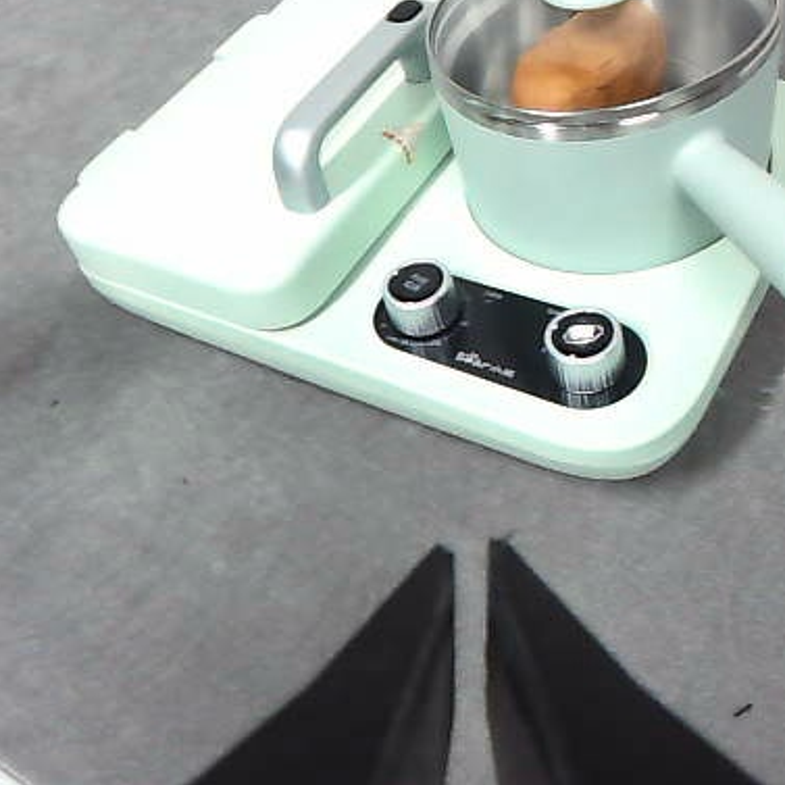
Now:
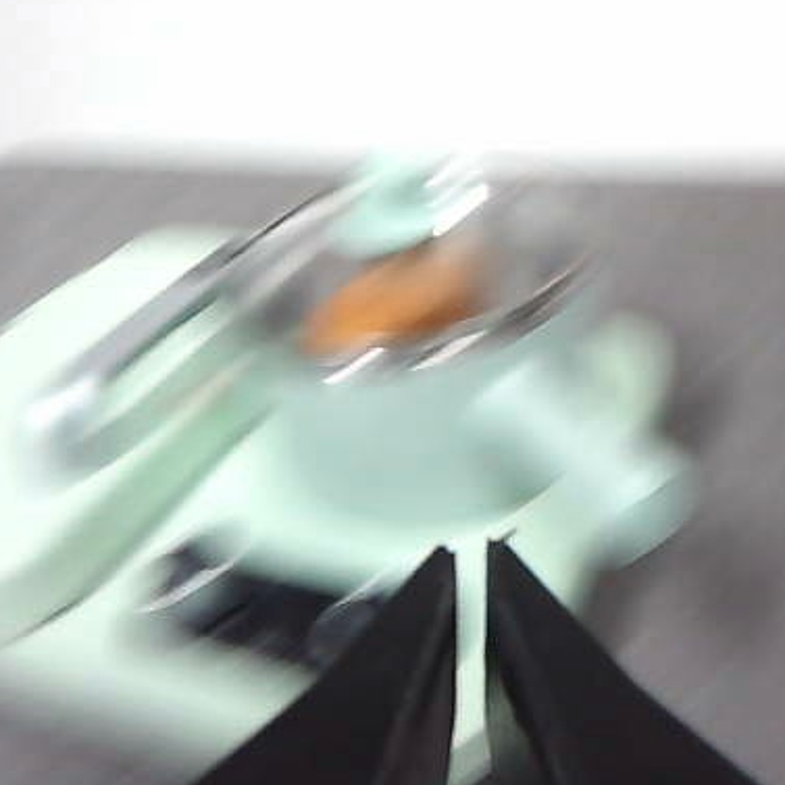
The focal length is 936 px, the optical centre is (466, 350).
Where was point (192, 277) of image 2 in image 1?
[384, 30]
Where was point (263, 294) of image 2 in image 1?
[457, 53]
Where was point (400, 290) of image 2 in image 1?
[590, 54]
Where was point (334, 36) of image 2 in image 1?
out of view
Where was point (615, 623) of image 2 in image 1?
[765, 358]
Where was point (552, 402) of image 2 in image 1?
[731, 172]
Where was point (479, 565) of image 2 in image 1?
[646, 311]
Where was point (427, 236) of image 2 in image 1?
out of view
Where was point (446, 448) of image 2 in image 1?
[625, 208]
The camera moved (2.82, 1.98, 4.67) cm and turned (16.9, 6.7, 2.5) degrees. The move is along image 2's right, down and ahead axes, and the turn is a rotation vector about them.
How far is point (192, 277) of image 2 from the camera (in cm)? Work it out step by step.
Match in image 1: (384, 30)
Lens distortion: small
Without the rotation = (384, 30) rotated by (-16.9, -6.7, -2.5) degrees = (271, 321)
Shift in x = 271 - 192 = 79 px
Pixels from centre = 271 - 466 = -195 px
Depth = (focal length × move right - pixels from centre × move ahead) / shift = (936 × 2.82 - (-195) × 4.67) / 79 = (2639.52 - (-910.65)) / 79 = 3550.17 / 79 = 44.9 cm
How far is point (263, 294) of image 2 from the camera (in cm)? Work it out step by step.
Match in image 1: (457, 53)
Lens distortion: small
Without the rotation = (457, 53) rotated by (-16.9, -6.7, -2.5) degrees = (343, 340)
Shift in x = 343 - 263 = 80 px
Pixels from centre = 343 - 466 = -123 px
Depth = (focal length × move right - pixels from centre × move ahead) / shift = (936 × 2.82 - (-123) × 4.67) / 80 = (2639.52 - (-574.41)) / 80 = 3213.93 / 80 = 40.2 cm
